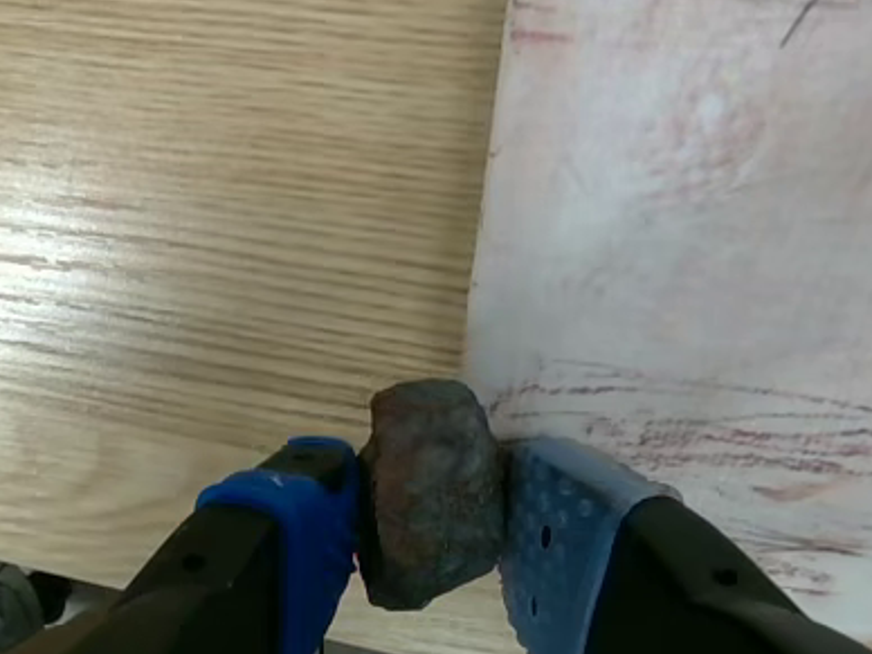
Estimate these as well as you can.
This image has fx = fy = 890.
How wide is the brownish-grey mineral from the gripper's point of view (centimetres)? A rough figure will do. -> ~2 cm.
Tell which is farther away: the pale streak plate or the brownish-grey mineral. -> The brownish-grey mineral.
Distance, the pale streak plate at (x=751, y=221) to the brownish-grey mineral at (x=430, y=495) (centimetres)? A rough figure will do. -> ~6 cm.
